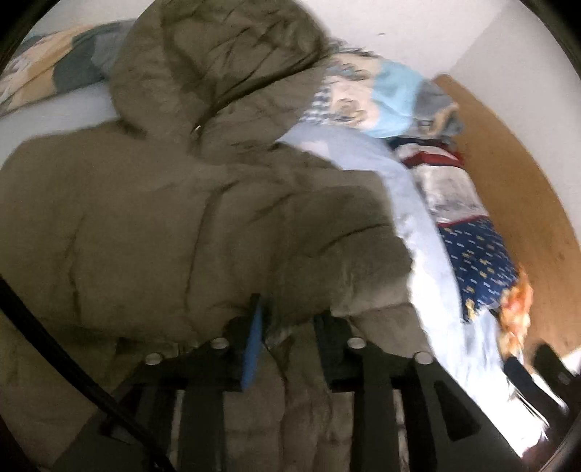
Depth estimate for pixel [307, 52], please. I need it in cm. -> Estimated at 22.7cm.
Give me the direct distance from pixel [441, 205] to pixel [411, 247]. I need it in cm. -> Around 27.0cm.
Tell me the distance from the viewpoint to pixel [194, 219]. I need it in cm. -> Approximately 18.6cm.
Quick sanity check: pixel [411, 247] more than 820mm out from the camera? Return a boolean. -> False
